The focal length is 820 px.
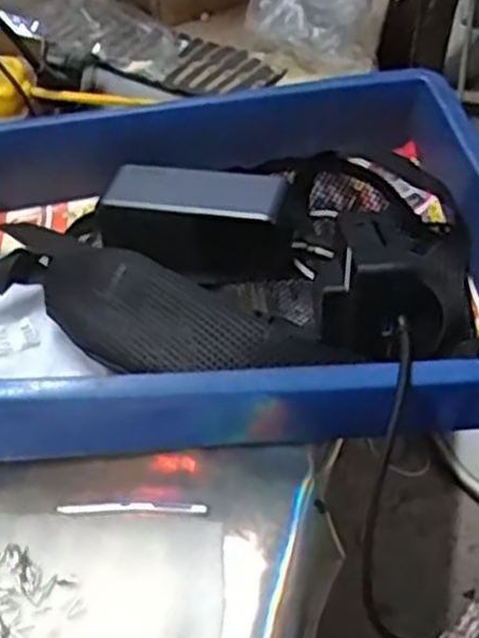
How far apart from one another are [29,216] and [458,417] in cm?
37.1

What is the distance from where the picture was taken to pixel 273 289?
0.580 metres

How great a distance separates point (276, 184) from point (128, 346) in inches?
6.15

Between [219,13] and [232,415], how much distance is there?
22.10 inches

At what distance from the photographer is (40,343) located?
1.724 ft

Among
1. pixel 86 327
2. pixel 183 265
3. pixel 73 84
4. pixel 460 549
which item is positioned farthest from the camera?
pixel 460 549

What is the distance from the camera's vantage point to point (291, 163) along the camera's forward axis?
0.618 m

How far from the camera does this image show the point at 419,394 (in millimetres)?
432

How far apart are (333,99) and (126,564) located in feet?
1.232

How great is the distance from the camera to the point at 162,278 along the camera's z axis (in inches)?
20.53

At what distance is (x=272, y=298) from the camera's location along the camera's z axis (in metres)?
0.572

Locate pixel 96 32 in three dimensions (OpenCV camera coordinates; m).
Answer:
(-0.137, -0.270, 0.784)

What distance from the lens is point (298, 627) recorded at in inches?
16.76

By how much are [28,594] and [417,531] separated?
73.5cm

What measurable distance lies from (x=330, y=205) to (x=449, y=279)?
0.404ft

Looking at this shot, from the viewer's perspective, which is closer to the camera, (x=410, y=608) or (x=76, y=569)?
(x=76, y=569)

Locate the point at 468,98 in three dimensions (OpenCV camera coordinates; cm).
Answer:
(35.5, -34.3, 134.8)

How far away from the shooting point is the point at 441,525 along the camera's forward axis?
1.063 m

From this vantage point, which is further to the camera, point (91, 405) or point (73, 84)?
point (73, 84)

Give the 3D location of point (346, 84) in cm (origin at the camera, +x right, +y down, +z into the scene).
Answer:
(7.6, -17.0, 62.0)

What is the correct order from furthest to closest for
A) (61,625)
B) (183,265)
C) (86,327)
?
1. (183,265)
2. (86,327)
3. (61,625)

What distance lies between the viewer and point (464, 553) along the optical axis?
1022mm

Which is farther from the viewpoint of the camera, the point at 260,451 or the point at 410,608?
the point at 410,608
